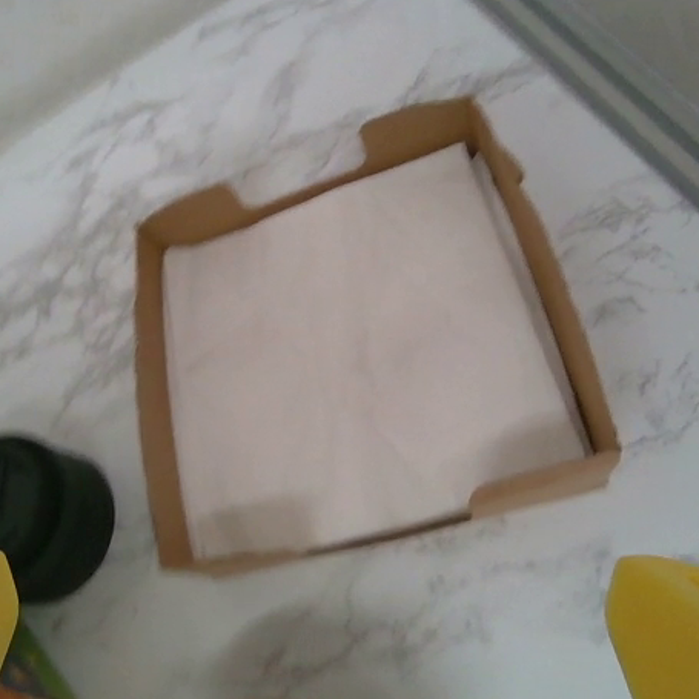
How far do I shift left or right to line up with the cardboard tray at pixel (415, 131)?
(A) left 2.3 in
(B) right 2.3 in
B
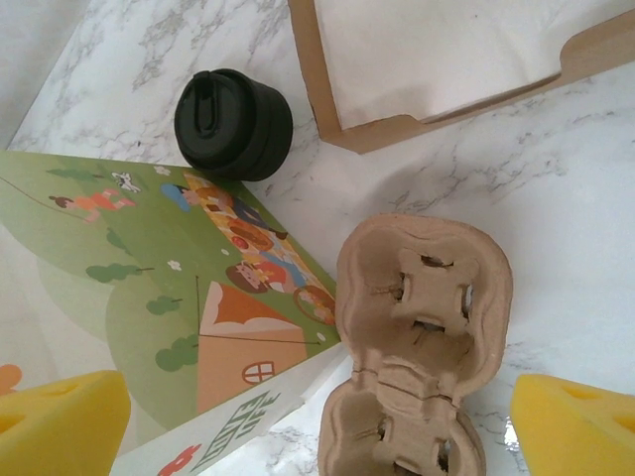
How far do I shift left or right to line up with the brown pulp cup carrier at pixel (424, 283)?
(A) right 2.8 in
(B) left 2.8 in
A
